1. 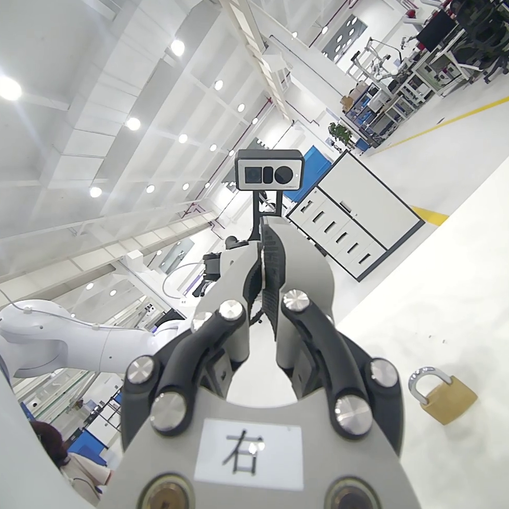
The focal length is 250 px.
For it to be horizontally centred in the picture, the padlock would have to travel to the left.
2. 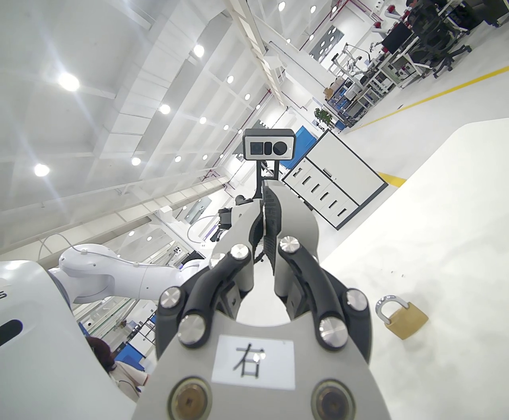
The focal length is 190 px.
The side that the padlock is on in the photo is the right.
